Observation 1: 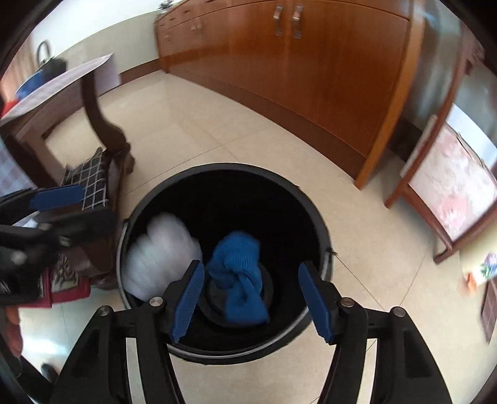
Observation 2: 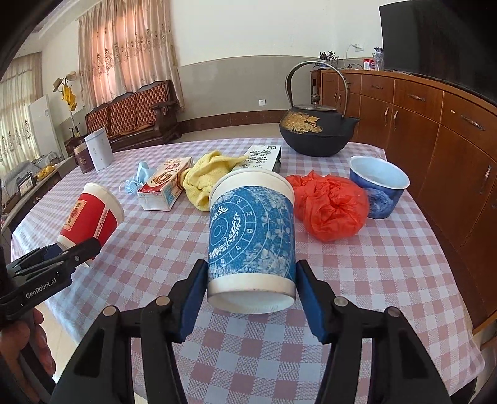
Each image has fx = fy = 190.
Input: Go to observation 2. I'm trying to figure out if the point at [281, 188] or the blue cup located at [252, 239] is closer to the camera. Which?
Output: blue cup located at [252, 239]
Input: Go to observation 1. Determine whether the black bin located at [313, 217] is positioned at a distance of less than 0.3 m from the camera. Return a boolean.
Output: True
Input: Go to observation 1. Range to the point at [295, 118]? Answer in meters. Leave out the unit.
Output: 0.647
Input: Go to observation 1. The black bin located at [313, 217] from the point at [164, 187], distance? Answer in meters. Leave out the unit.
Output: 0.196
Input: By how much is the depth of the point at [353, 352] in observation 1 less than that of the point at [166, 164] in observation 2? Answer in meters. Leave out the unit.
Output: 0.258
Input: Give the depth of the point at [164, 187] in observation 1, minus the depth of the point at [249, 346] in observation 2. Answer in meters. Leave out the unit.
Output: 0.125
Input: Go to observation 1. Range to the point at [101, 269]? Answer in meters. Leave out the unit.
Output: 0.274
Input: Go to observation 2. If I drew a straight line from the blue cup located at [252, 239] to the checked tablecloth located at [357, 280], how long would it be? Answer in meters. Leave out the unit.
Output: 0.113
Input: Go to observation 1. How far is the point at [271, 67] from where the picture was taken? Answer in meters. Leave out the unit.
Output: 0.565
